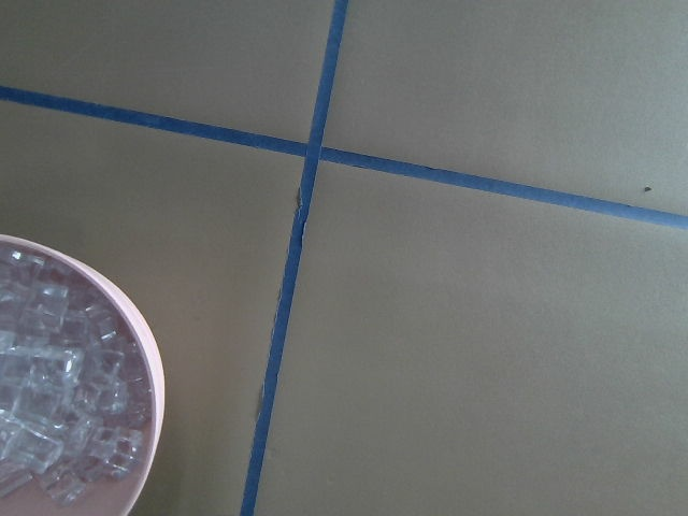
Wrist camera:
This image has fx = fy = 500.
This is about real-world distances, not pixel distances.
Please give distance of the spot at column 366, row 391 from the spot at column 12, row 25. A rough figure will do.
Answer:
0.38 meters
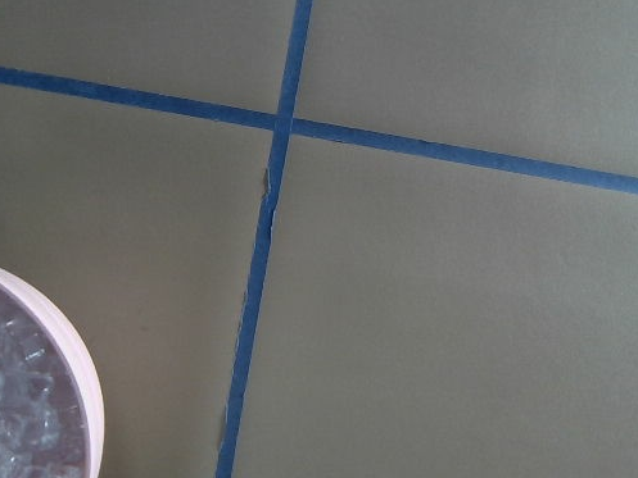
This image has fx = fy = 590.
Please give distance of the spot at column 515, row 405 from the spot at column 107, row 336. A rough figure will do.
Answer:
0.26 meters
